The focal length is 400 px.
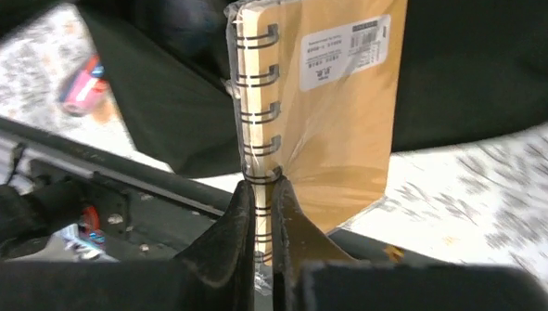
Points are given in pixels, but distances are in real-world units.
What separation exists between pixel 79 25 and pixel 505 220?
49.6cm

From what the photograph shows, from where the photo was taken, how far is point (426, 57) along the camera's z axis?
0.228 m

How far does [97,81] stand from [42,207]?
0.593ft

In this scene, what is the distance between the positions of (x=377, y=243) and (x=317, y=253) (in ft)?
1.063

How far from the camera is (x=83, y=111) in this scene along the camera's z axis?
51.3 centimetres

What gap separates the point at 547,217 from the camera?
31.2 centimetres

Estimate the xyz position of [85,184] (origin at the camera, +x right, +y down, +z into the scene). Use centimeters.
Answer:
(-25.6, 3.9, 54.0)

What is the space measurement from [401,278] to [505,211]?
1.119 ft

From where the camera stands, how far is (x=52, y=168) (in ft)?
1.865

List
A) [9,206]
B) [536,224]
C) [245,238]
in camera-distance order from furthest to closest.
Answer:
[9,206] > [536,224] > [245,238]

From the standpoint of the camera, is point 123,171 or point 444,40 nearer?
point 444,40

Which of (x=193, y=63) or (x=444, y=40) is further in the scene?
(x=193, y=63)

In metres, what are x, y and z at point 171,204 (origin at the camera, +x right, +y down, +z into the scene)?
(-0.125, 0.059, 0.488)

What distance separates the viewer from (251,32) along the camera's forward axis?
0.111m

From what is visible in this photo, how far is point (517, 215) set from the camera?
0.321m

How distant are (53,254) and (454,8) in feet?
2.210

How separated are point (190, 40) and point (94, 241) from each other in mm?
416

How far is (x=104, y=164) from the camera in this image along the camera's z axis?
53.4 centimetres

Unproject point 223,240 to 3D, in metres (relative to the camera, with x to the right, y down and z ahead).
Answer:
(-0.011, 0.018, 0.087)

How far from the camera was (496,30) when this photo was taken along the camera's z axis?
212 millimetres

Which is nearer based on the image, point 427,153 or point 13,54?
point 427,153

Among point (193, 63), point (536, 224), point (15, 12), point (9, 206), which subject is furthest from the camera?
point (9, 206)

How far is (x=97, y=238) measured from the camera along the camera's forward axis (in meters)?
0.572
